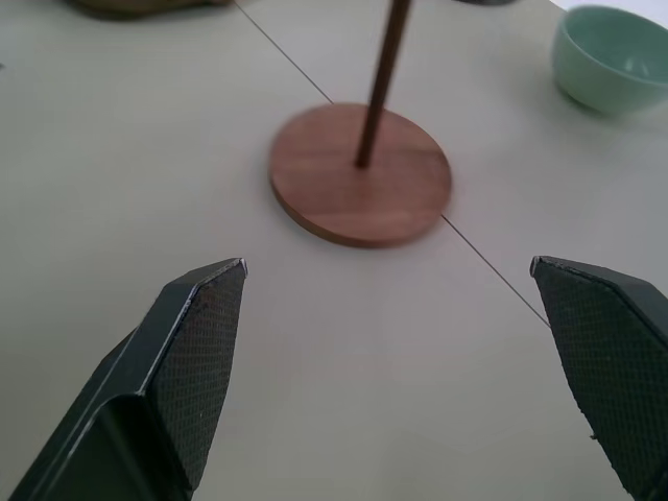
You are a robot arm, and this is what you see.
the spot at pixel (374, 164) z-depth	32.5 centimetres
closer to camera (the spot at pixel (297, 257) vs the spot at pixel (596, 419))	the spot at pixel (596, 419)
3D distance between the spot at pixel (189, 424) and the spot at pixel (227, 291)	2.9 centimetres
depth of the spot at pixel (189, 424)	6.7 centimetres
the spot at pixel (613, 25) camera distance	42.8 centimetres
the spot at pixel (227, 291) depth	8.8 centimetres
